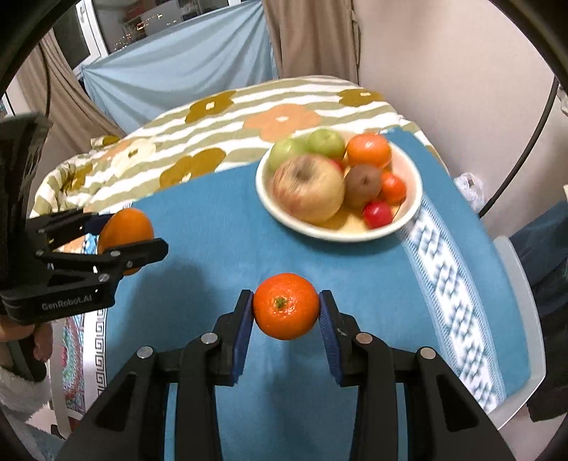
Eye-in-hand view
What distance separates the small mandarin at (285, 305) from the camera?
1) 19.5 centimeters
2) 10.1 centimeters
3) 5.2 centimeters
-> 2
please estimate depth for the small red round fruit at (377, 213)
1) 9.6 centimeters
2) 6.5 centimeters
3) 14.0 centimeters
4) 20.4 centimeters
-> 4
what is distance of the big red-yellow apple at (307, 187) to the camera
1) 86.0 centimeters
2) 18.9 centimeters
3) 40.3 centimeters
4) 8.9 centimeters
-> 2
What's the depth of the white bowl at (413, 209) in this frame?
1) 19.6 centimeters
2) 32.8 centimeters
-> 1
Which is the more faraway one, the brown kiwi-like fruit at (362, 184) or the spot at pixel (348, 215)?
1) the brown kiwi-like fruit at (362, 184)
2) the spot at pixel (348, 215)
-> 2
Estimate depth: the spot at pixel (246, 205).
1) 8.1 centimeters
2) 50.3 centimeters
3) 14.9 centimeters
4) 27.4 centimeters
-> 4
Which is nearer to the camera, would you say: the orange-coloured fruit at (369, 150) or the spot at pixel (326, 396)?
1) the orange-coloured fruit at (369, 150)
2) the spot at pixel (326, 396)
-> 2
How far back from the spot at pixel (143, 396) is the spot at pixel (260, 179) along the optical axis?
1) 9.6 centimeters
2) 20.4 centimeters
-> 2
